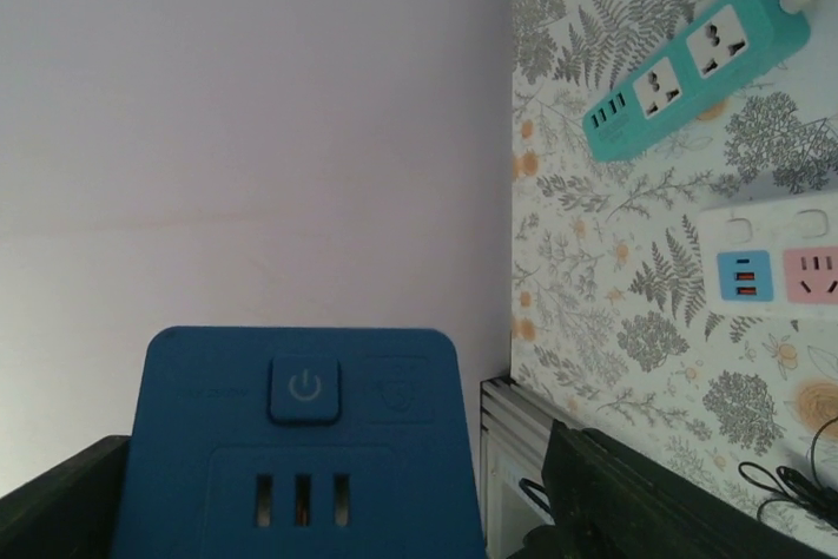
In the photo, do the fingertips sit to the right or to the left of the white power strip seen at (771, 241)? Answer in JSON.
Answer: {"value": "left"}
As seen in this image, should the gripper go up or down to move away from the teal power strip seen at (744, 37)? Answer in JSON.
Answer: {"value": "down"}
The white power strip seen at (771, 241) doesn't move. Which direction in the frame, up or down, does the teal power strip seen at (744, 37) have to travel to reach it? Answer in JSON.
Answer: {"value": "down"}
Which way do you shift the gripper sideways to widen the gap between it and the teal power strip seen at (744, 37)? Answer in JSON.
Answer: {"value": "left"}
